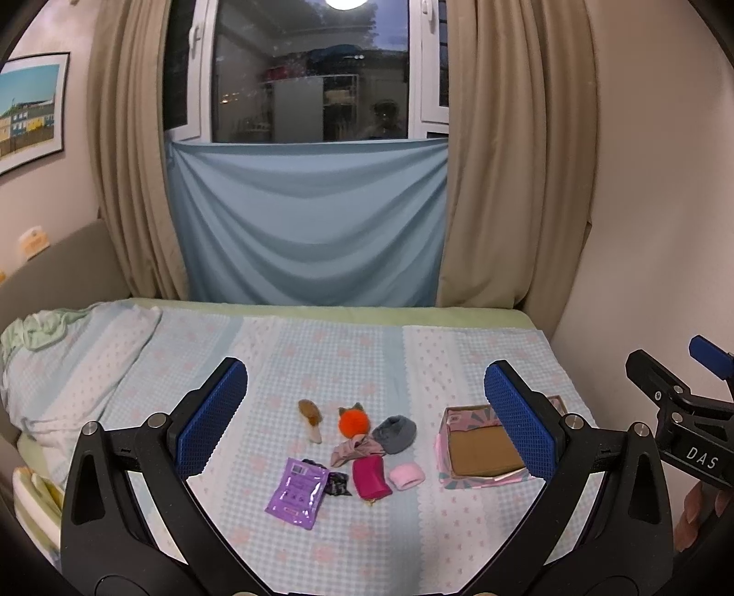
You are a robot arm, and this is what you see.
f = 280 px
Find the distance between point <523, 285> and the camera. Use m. Close to 0.957 m.
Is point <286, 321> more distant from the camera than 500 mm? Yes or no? Yes
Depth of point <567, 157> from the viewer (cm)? Estimated at 69.3 cm.
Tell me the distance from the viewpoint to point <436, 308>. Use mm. Depth: 1115 mm.
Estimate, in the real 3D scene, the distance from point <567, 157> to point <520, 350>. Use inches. That's roughly 29.4 in.
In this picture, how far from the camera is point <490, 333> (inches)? 42.0 in from the camera.
